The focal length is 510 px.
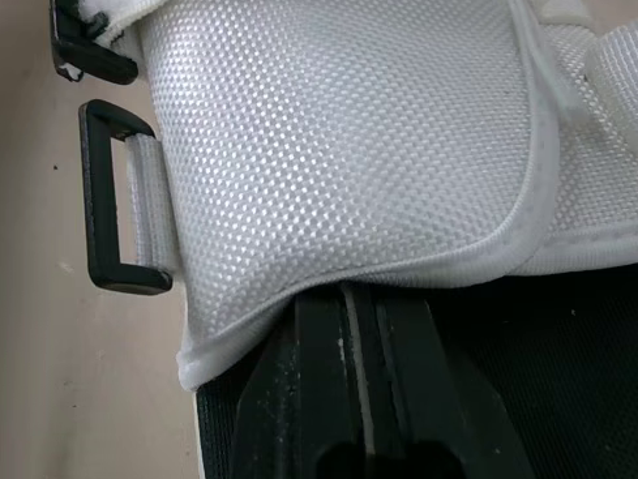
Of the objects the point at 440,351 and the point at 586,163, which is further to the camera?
the point at 586,163

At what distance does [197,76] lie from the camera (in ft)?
0.31

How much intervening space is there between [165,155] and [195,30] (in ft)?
0.08

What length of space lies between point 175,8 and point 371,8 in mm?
38

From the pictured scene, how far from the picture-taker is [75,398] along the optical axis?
0.15m

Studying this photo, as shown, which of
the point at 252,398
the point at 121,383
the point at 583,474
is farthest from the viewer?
the point at 121,383

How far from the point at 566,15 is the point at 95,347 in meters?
0.16

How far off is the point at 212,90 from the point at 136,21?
0.078ft

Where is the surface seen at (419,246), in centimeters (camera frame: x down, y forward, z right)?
(0.1, 7.5, 1.5)

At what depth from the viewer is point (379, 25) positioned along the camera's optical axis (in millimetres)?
96

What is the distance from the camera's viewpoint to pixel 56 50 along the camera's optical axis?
0.10 m

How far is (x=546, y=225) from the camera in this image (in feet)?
0.29

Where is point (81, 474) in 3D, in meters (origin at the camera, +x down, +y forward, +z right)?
(0.066, 0.140, -0.066)

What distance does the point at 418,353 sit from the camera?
6.5 centimetres

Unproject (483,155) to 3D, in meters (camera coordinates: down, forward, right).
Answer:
(-0.014, 0.086, 0.027)

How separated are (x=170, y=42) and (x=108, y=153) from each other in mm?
25

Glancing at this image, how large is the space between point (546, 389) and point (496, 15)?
78 millimetres

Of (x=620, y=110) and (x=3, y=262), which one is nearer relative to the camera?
(x=620, y=110)

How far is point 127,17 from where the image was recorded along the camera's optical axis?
9.5 centimetres

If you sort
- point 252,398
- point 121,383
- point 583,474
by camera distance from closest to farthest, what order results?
1. point 252,398
2. point 583,474
3. point 121,383

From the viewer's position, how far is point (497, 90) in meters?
0.10

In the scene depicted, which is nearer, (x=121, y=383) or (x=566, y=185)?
(x=566, y=185)

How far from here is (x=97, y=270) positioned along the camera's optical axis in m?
0.08
